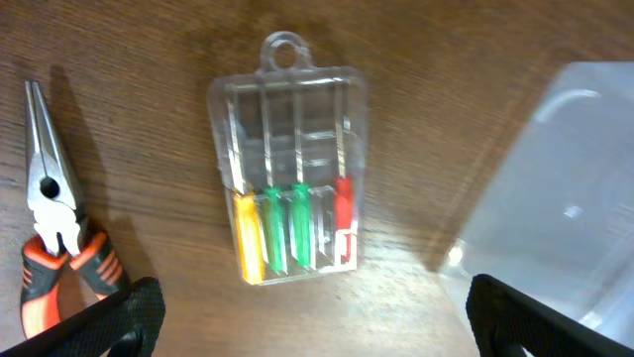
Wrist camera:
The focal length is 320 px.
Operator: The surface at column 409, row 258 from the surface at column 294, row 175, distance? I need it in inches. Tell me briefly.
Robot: Just about 4.1 in.
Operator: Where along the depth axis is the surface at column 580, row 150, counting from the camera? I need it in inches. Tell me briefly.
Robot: 8.5 in from the camera.
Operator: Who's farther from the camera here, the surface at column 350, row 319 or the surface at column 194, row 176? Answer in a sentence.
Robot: I'd go with the surface at column 350, row 319.
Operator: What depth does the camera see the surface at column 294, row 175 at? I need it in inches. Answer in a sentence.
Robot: That's 7.1 in.
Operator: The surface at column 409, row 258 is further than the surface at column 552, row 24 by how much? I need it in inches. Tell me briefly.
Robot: Around 1.9 in deeper.
